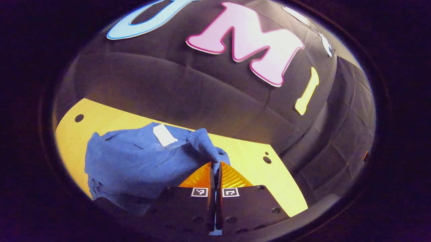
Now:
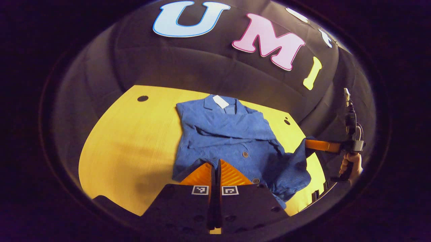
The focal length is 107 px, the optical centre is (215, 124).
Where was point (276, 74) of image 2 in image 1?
[256, 92]
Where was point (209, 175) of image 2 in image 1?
on the gripper
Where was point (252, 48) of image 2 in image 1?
[220, 47]
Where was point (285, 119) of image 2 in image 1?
[265, 155]
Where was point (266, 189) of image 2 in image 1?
on the gripper
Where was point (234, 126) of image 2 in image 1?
hidden
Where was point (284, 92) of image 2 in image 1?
[268, 119]
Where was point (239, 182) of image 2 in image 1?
on the gripper
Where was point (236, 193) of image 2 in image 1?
on the gripper
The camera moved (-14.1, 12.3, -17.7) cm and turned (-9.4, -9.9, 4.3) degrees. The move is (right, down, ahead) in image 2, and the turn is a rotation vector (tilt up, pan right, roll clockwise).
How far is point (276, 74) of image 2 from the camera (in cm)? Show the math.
Same point in image 1: (256, 92)
Lens distortion: too large to triangulate
Estimated depth ≈ 46.0 cm
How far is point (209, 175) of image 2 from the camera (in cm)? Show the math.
Same point in image 1: it moves with the camera, so can't triangulate
Estimated depth ≈ 10.3 cm
